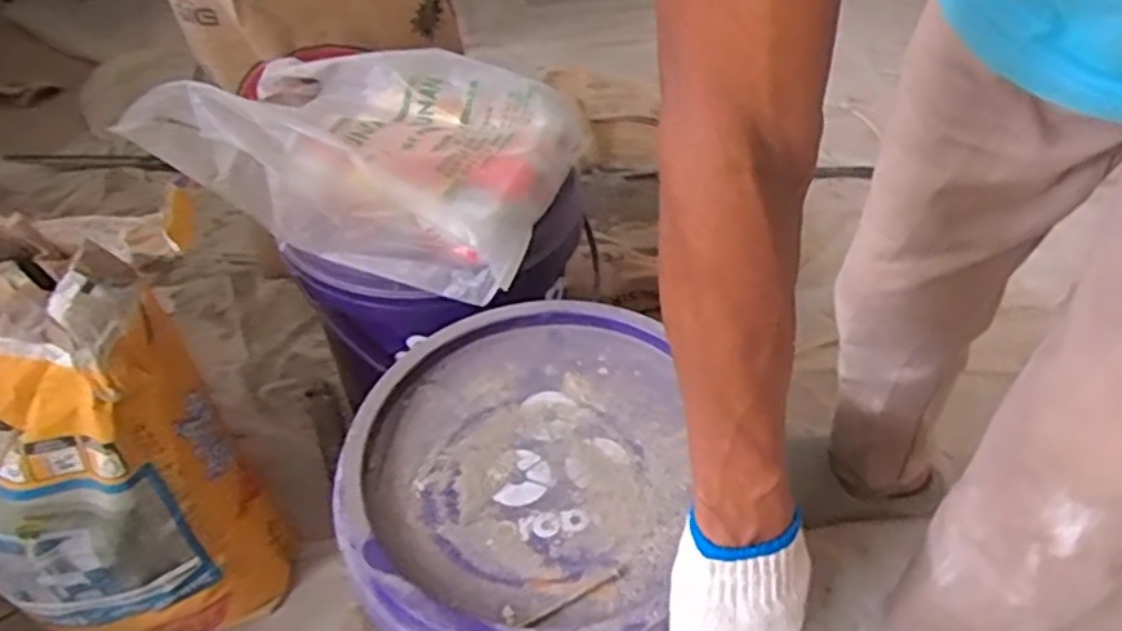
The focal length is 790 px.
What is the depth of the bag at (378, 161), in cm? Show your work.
Endpoints: (129, 107), (531, 239)
True span ≈ 41.7 cm
Apparent span = √((531 − 129)² + (239 − 107)²) = 423 px
Depth = focal length × true span ÷ apparent span = 790 × 41.7 ÷ 423 = 77.9 cm
